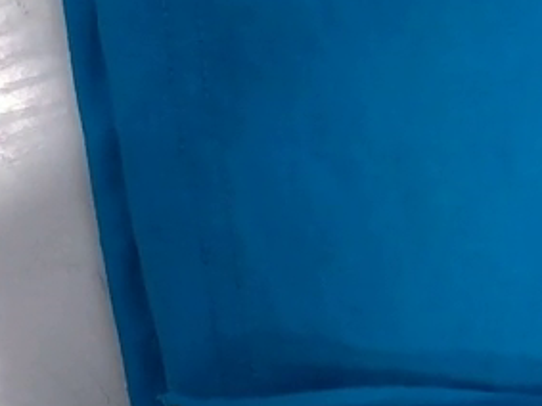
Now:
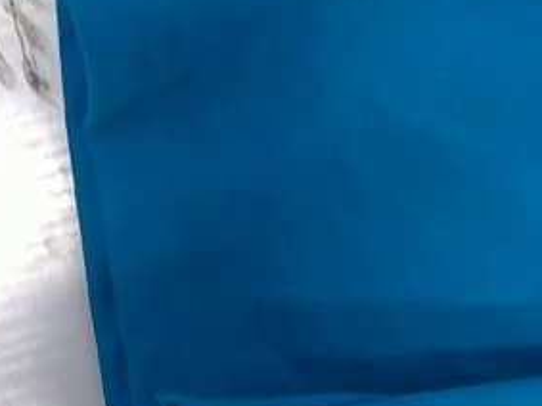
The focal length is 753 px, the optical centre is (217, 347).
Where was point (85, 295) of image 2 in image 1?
[70, 73]
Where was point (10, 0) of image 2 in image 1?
out of view
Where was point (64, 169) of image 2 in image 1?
out of view
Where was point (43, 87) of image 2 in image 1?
out of view
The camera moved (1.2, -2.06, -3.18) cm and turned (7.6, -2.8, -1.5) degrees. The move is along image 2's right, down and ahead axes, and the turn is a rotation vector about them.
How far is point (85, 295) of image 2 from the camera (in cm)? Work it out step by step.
Same point in image 1: (70, 73)
Lens distortion: small
With the camera's turn undone = (70, 73) rotated by (-7.6, 2.8, 1.5) degrees = (118, 180)
Parallax in y = 180 − 295 = -115 px
Pixels from centre = 180 − 347 = -167 px
Depth = (focal length × move down − pixels from centre × move ahead) / parallax = (753 × (-2.06) − (-167) × (-3.18)) / (-115) = (-1551.18 − 531.06) / (-115) = -2082.24 / (-115) = 18.1 cm
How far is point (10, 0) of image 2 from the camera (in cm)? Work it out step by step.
Same point in image 1: out of view, so can't triangulate
Depth by eye ≈ 16.1 cm
